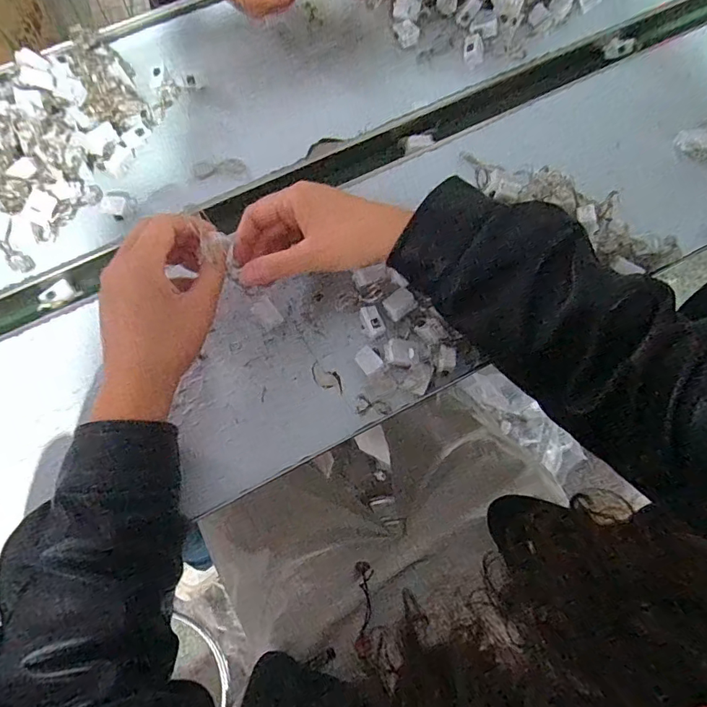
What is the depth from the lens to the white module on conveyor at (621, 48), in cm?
51.6
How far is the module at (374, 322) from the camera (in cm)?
40.2
